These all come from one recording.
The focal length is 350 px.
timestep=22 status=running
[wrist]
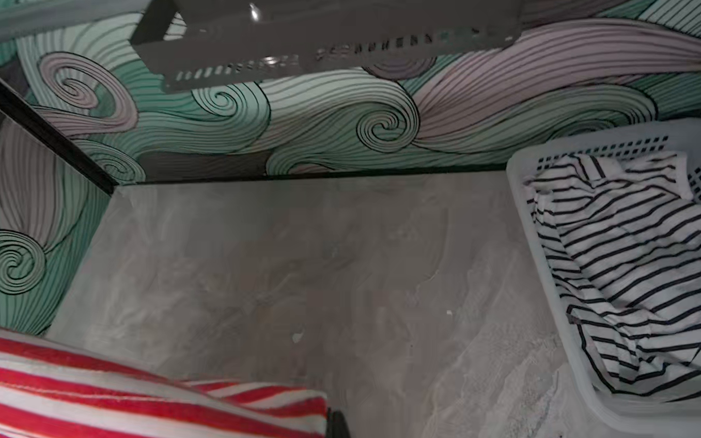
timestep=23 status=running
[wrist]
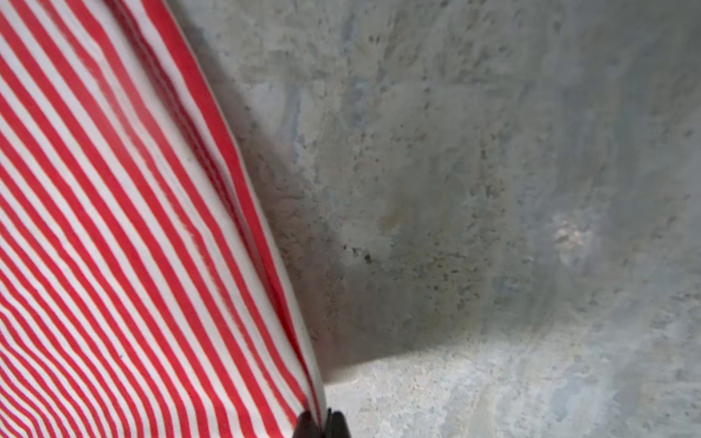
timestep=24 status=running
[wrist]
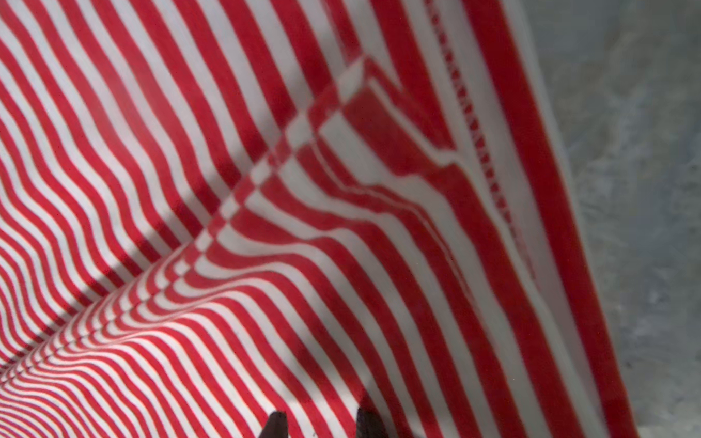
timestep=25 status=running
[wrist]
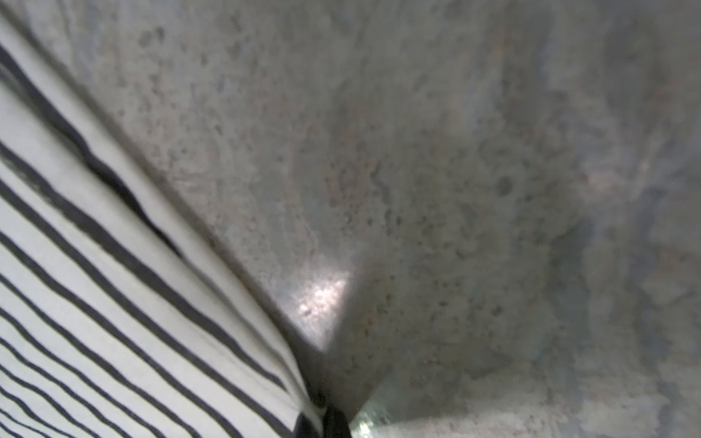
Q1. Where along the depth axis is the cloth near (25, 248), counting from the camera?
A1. about 8.8 cm

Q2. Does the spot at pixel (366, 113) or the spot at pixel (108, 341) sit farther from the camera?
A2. the spot at pixel (108, 341)

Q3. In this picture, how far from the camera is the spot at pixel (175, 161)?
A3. about 6.7 cm

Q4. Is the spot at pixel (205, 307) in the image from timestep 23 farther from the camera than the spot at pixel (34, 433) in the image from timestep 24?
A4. no

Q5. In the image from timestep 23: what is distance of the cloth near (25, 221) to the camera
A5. about 10.3 cm

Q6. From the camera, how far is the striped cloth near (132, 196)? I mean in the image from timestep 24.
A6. about 9.2 cm

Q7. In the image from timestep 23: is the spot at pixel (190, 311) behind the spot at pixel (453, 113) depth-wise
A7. yes

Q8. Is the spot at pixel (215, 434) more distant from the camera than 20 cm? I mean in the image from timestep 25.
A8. no

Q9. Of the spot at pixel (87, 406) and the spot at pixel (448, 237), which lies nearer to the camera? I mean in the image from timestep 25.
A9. the spot at pixel (448, 237)

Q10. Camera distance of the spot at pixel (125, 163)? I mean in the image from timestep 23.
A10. about 9.1 cm

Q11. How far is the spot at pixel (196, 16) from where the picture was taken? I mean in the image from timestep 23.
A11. about 7.9 cm

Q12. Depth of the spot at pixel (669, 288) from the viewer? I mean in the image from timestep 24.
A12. about 7.1 cm

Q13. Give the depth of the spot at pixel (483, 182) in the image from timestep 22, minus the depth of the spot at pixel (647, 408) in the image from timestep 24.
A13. 58.9 cm

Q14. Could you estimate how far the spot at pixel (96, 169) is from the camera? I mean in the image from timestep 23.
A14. about 9.2 cm

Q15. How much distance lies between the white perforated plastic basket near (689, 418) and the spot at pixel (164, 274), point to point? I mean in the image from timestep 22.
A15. about 78.0 cm

